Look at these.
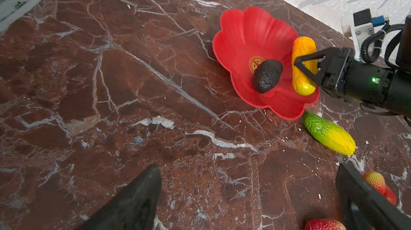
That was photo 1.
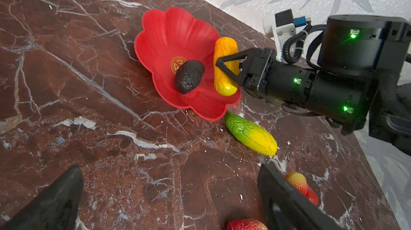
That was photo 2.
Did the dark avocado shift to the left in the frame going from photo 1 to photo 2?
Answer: Yes
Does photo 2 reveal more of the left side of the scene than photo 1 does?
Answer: No
